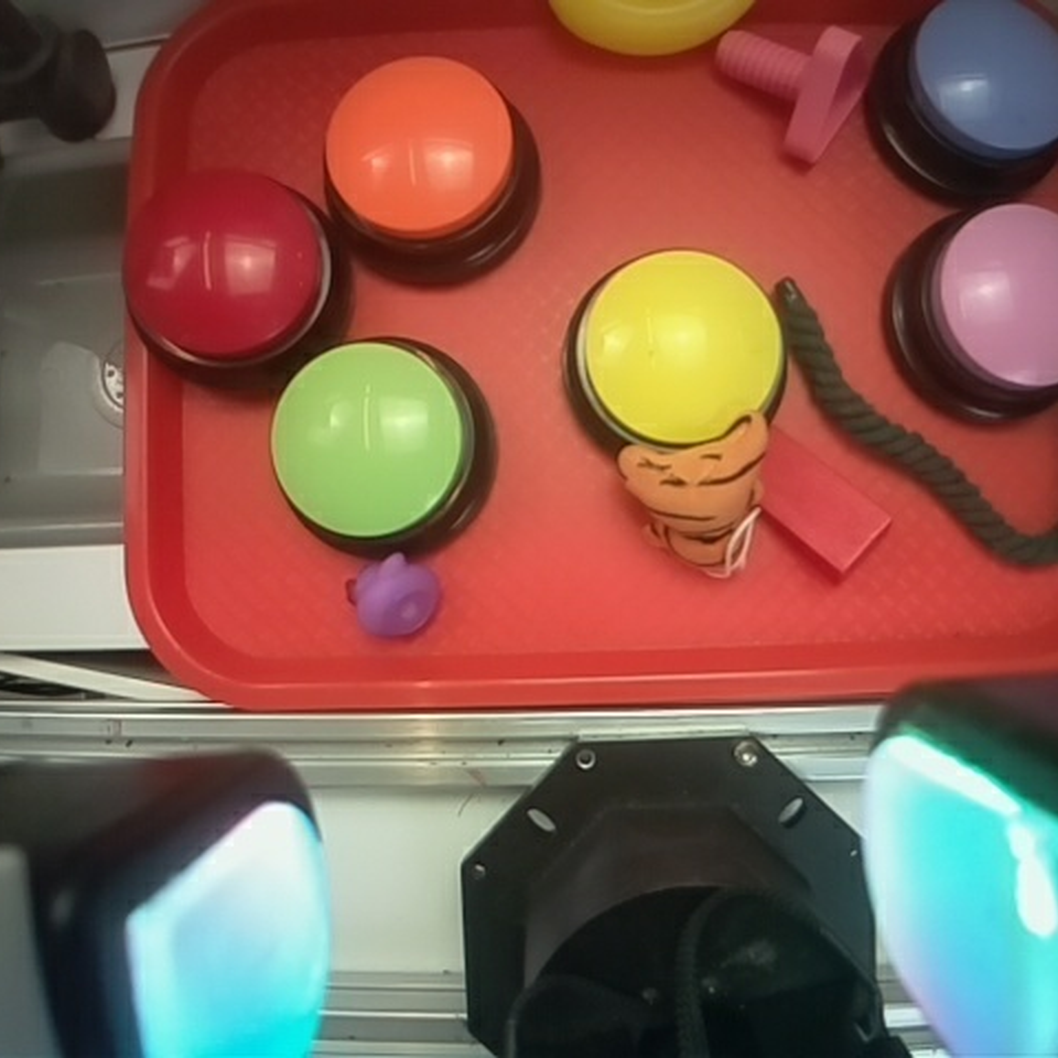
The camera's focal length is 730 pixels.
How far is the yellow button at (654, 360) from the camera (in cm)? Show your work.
True span ≈ 7.1 cm
Opposite edges: (589, 393), (769, 303)
Apparent span = √((769 - 589)² + (393 - 303)²) = 201 px
Distance from the camera = focal length × true span / apparent span = 730 × 7.1 / 201 = 25.8 cm
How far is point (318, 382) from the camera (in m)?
0.255
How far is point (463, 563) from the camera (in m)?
0.288
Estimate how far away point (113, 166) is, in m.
0.295
